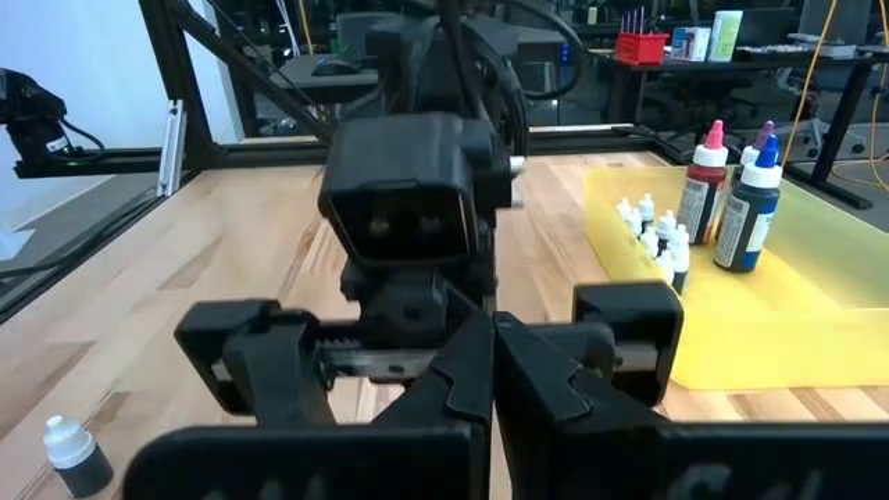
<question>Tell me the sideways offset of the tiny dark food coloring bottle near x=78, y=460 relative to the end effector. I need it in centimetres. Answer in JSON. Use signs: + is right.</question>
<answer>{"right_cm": -20.0}</answer>
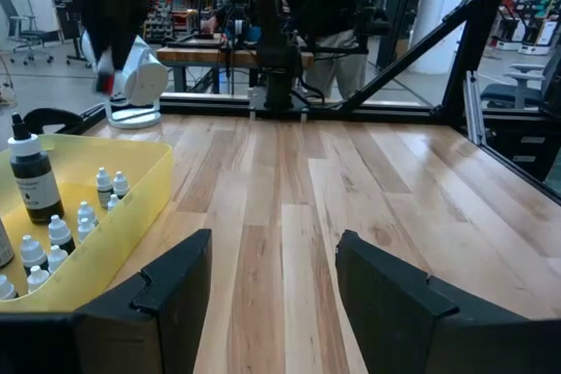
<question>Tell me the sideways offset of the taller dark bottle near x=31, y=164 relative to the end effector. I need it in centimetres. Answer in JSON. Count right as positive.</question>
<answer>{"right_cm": -23.5}</answer>
